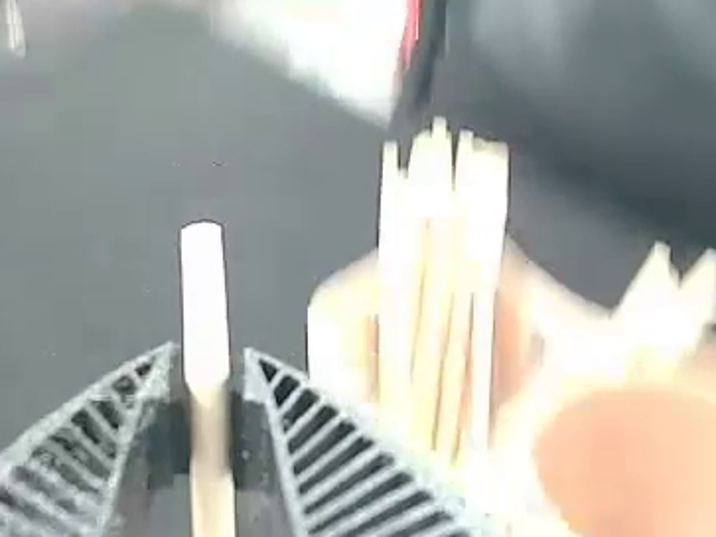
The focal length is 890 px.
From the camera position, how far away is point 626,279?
1.574 ft

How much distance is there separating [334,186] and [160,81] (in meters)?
0.160

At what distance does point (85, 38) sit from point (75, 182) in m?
0.154

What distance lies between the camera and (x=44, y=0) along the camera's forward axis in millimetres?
1946

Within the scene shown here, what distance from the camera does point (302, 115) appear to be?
56.9 centimetres

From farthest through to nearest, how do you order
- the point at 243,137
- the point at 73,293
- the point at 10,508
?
the point at 243,137 > the point at 73,293 > the point at 10,508

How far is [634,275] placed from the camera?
48.1 cm

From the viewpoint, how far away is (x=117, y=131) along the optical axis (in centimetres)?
56.2

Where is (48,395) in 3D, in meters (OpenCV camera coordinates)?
(-0.152, 0.063, 0.433)

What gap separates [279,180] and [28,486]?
0.442 m

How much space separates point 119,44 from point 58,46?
45 millimetres

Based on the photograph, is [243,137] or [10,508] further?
[243,137]

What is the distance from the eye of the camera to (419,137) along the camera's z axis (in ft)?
1.819

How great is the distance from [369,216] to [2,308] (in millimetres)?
208

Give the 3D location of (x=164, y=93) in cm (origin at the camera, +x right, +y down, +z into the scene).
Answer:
(-12.9, -11.7, 58.7)

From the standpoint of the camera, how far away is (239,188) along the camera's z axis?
0.526 m

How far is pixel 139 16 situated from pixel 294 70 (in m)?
0.139

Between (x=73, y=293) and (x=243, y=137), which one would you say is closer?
(x=73, y=293)

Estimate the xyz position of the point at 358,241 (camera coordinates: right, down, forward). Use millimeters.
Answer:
(0, -15, 498)

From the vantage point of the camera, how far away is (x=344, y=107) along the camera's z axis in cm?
57.5

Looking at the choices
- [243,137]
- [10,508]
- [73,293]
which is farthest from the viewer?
[243,137]

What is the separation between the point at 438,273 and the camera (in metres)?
0.306
